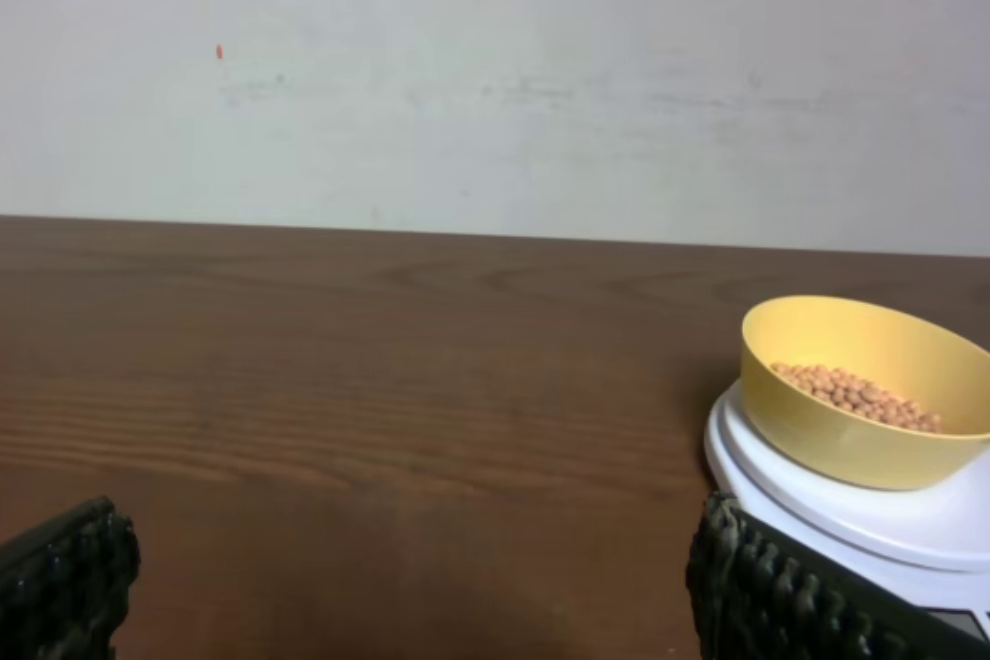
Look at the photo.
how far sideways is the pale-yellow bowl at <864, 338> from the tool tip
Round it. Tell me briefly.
25 cm to the right, more or less.
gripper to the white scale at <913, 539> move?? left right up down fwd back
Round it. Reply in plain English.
To get to the white scale: 22 cm to the right, 12 cm down and 12 cm forward.
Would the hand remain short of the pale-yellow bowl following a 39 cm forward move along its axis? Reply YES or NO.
NO
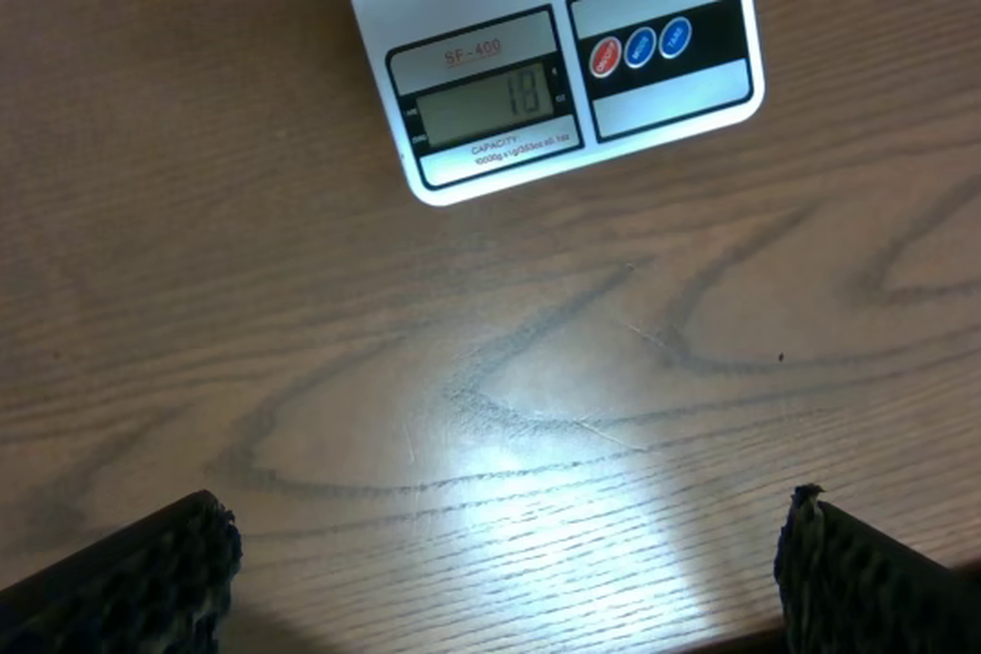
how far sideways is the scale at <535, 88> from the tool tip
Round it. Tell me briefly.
1 cm to the right, more or less.
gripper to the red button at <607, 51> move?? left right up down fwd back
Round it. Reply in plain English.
To get to the red button at <607, 51>: 4 cm to the right, 7 cm up and 19 cm forward.
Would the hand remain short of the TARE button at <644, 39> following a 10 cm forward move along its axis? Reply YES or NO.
YES
